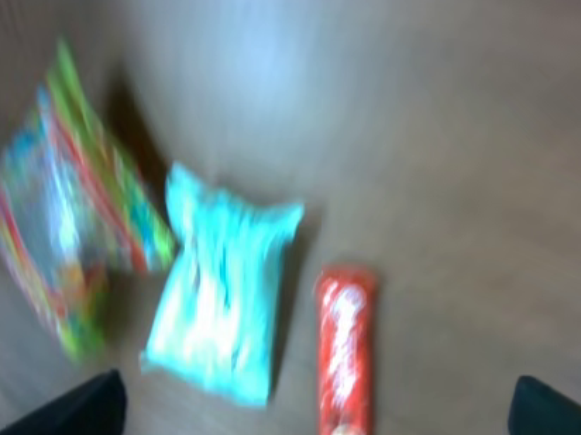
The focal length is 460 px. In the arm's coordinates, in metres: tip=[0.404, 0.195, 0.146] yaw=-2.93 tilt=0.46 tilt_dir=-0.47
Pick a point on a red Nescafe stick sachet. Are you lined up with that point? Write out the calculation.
Red Nescafe stick sachet: at (347, 285)
Where the gripper would land: (426, 255)
Error right in the picture ~ -0.041 m
Error up in the picture ~ -0.018 m
Picture right, in the arm's axes = (cos(yaw), sin(yaw)) = (cos(-2.93), sin(-2.93)) = (-0.978, -0.210)
Picture up, in the arm's axes = (-sin(yaw), cos(yaw)) = (0.210, -0.978)
Move = error right * picture right + error up * picture up = -0.041 * (-0.978, -0.210) + (-0.018) * (0.210, -0.978) = (0.036, 0.026) m
Goal = tip + move = (0.404, 0.195) + (0.036, 0.026) = (0.440, 0.221) m
Length of the move = sqrt(0.036**2 + 0.026**2) = 0.044 m
Lined up (within 0.02 m)? 0.044 >= 0.02, so no
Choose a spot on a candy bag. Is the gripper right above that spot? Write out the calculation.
Candy bag: at (75, 224)
Where the gripper would land: (426, 255)
Error right in the picture ~ -0.195 m
Error up in the picture ~ 0.011 m
Picture right, in the arm's axes = (cos(yaw), sin(yaw)) = (cos(-2.93), sin(-2.93)) = (-0.978, -0.210)
Picture up, in the arm's axes = (-sin(yaw), cos(yaw)) = (0.210, -0.978)
Move = error right * picture right + error up * picture up = -0.195 * (-0.978, -0.210) + 0.011 * (0.210, -0.978) = (0.193, 0.030) m
Goal = tip + move = (0.404, 0.195) + (0.193, 0.030) = (0.597, 0.225) m
Length of the move = sqrt(0.193**2 + 0.030**2) = 0.195 m
Lined up (within 0.02 m)? 0.195 >= 0.02, so no
